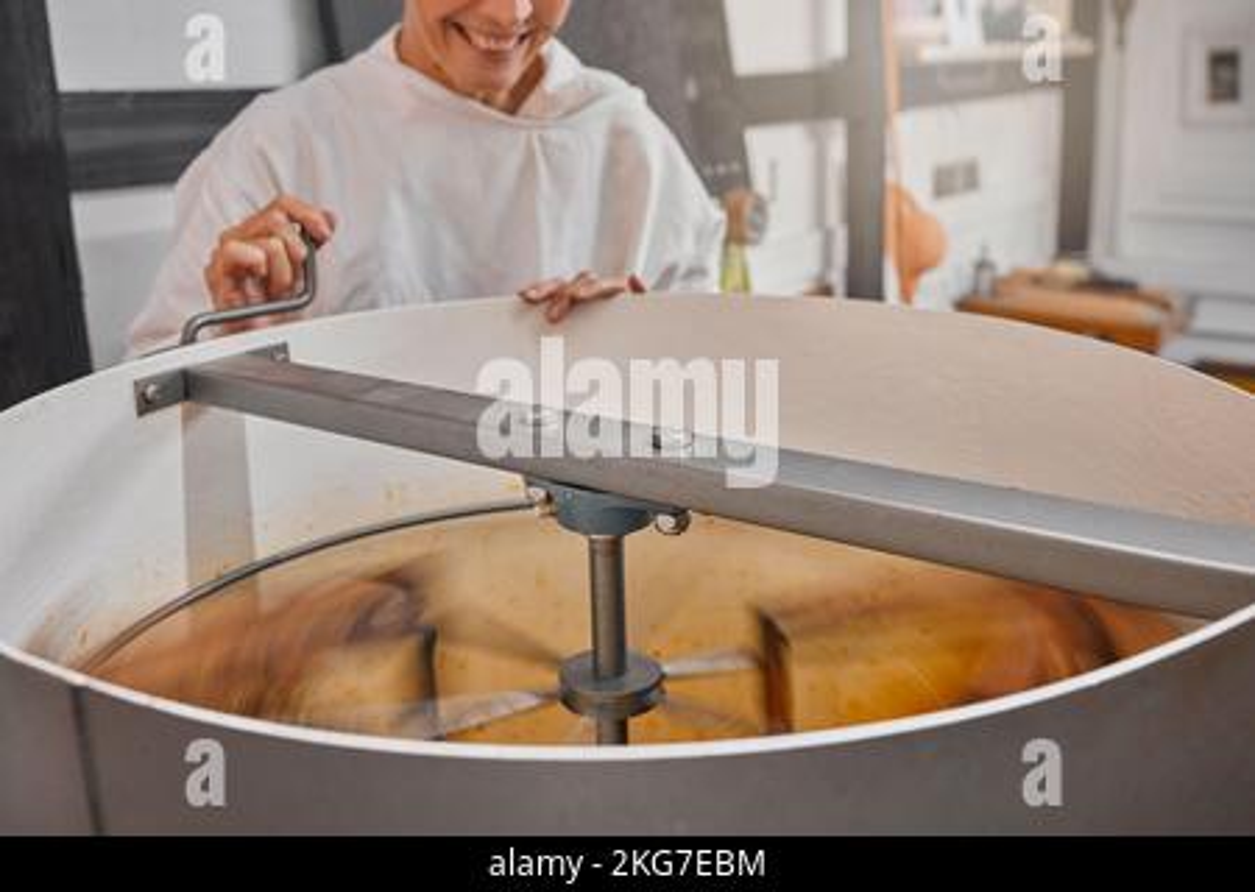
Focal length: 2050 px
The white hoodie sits 2.16 m from the camera.
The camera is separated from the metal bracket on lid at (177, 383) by 1.30 m.
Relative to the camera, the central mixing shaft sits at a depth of 1.32 m.
